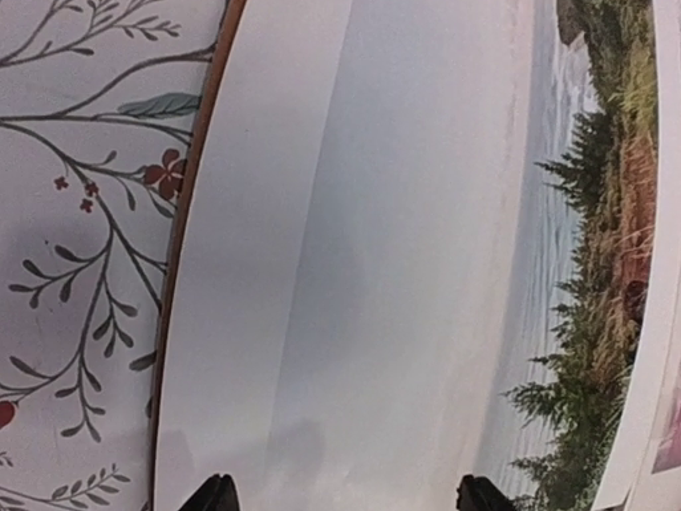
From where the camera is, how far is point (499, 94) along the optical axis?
18.4cm

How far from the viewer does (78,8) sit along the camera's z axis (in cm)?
11.4

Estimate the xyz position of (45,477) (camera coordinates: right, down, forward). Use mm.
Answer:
(-96, 71, 113)

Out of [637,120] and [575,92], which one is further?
[637,120]

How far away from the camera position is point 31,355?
0.113 m

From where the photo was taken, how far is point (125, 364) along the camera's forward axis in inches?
4.95

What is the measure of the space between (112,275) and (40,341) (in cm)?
3.1

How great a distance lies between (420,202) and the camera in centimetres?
16.7

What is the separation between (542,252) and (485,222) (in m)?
0.040

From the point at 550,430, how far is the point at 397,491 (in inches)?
3.76

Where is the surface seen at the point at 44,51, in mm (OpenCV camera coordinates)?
(-92, -65, 111)

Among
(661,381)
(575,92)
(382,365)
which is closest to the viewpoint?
(382,365)

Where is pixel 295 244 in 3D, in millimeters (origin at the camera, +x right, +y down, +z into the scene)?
(-15, -3, 147)

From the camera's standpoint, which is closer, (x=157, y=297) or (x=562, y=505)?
(x=157, y=297)

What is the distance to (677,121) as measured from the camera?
269 mm

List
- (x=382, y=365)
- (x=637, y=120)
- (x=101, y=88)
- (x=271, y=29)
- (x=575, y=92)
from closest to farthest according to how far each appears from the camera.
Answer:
(x=101, y=88)
(x=271, y=29)
(x=382, y=365)
(x=575, y=92)
(x=637, y=120)

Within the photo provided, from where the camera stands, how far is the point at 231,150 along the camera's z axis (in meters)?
0.137

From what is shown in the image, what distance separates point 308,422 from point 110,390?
0.068 meters

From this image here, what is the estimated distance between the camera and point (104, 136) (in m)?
0.121

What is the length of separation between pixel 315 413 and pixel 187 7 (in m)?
0.145

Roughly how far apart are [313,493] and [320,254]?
0.289 feet

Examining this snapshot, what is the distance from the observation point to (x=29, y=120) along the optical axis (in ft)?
0.364
